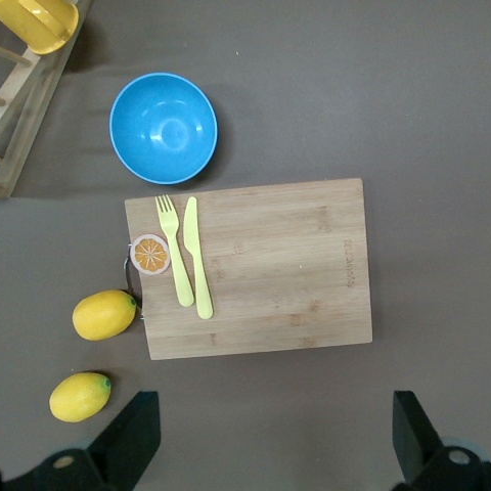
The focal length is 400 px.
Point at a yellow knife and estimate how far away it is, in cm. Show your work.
Pixel: (190, 222)
Edge pixels: (187, 201), (204, 318)
Span in the image = √((204 − 187)² + (318 − 201)²) = 118 px
True span ≈ 16.9 cm
Depth = focal length × true span ÷ span in the image = 400 × 16.9 ÷ 118 = 57.3 cm
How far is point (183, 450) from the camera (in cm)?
62.2
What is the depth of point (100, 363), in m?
0.599
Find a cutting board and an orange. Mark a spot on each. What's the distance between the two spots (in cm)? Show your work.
Cutting board: pixel (283, 244), depth ≈ 55.7 cm
Orange: pixel (149, 251), depth ≈ 55.6 cm
Difference across the image ≈ 18.9 cm
Depth difference = 55.7 − 55.6 = 0.1 cm
Straight-line distance = √(difference across the image² + depth difference²) = √(18.9² + 0.1²) = 18.9 cm
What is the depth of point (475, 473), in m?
0.098
